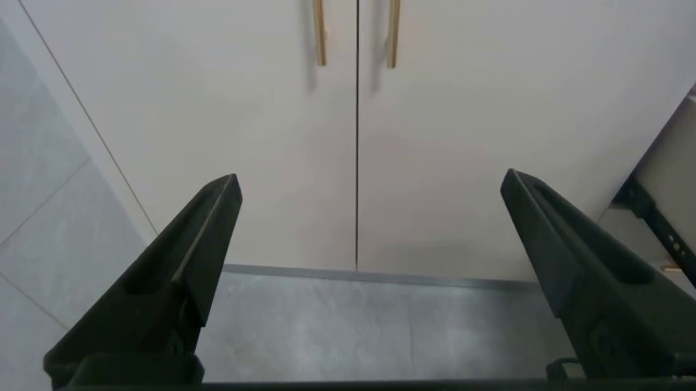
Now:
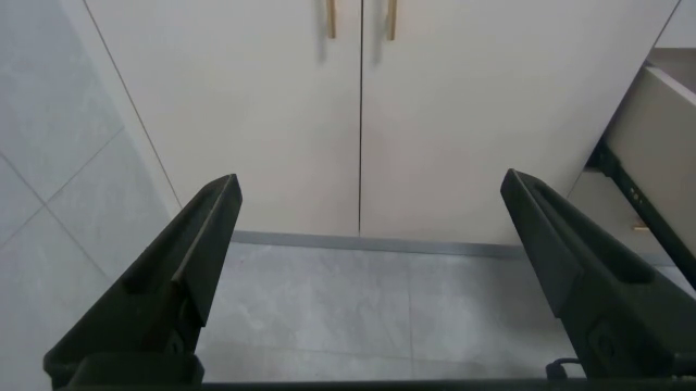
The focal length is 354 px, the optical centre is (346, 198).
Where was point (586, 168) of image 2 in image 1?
[613, 205]
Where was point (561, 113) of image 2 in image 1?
[588, 147]
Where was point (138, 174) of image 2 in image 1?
[109, 208]
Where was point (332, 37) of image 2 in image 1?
[322, 64]
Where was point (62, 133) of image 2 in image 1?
[8, 173]
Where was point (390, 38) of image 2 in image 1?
[391, 65]
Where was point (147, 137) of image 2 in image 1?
[117, 169]
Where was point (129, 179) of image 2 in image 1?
[98, 215]
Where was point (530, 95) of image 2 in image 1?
[553, 127]
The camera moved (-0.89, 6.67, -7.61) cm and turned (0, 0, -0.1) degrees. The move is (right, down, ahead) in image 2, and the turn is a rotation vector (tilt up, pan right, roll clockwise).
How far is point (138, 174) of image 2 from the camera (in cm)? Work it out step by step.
Same point in image 1: (109, 208)
Lens distortion: small
Corrected for the turn = (109, 208) rotated by (0, 0, 0.1) degrees = (109, 208)
Disparity in y = 208 - 174 = 34 px
Pixels from centre = 208 - 198 = 10 px
Depth = (focal length * move down - pixels from centre * move ahead) / disparity = (354 * 6.67 - 10 * (-7.61)) / 34 = (2361.18 - (-76.1)) / 34 = 2437.28 / 34 = 71.7 cm
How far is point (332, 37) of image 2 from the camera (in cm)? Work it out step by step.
Same point in image 1: (322, 64)
Lens distortion: small
Corrected for the turn = (322, 64) rotated by (0, 0, 0.1) degrees = (322, 64)
Disparity in y = 64 - 37 = 27 px
Pixels from centre = 64 - 198 = -134 px
Depth = (focal length * move down - pixels from centre * move ahead) / disparity = (354 * 6.67 - (-134) * (-7.61)) / 27 = (2361.18 - 1019.74) / 27 = 1341.44 / 27 = 49.7 cm
